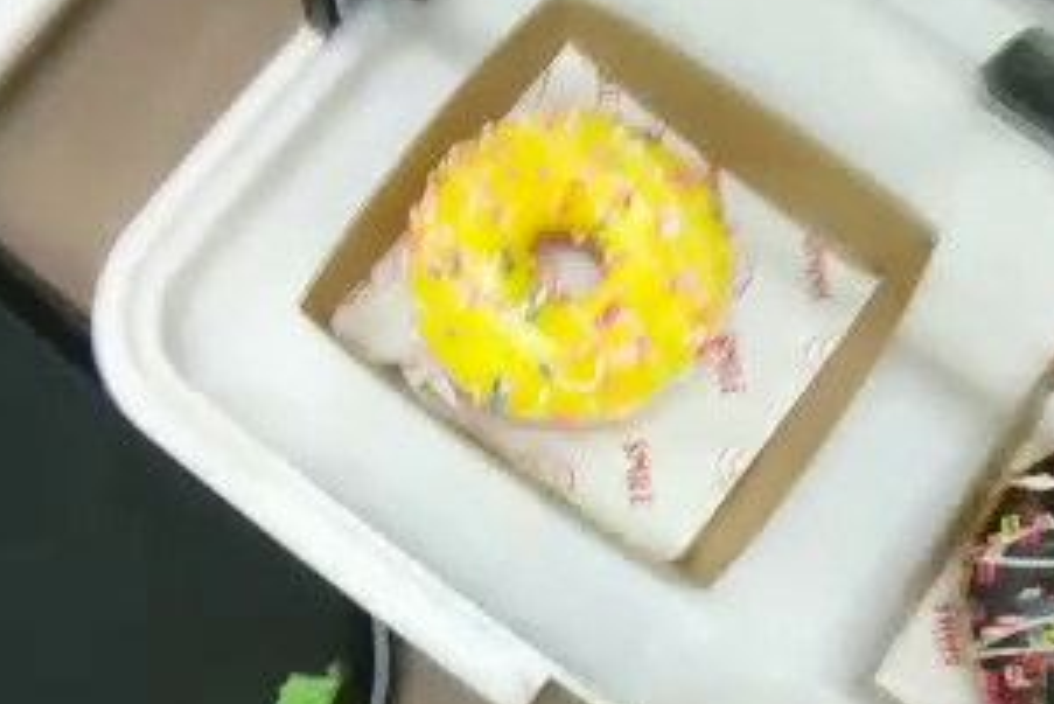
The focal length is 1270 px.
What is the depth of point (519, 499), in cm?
36.4
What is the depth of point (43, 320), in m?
0.369
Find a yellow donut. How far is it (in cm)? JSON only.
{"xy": [569, 176], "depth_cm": 35.5}
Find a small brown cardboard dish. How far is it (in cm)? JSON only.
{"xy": [747, 141], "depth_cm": 38.1}
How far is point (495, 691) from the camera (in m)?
0.333
